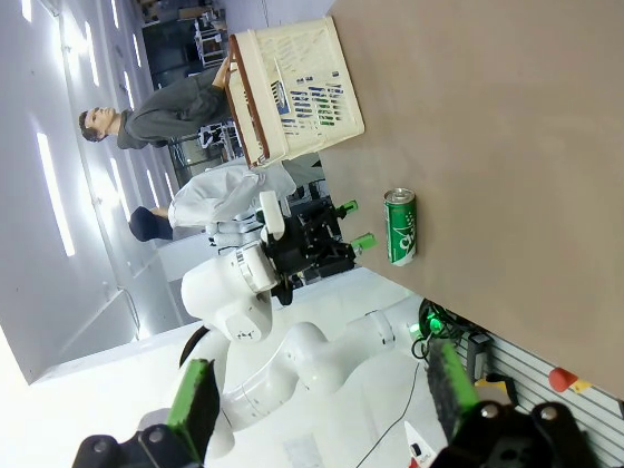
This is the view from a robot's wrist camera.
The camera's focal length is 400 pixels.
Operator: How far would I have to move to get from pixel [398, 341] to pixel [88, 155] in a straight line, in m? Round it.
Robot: 4.1 metres.
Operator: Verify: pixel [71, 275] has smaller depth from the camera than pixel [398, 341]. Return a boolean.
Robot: False
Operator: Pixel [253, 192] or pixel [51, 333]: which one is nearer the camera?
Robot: Pixel [253, 192].
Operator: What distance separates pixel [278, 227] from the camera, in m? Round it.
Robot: 0.6 metres.
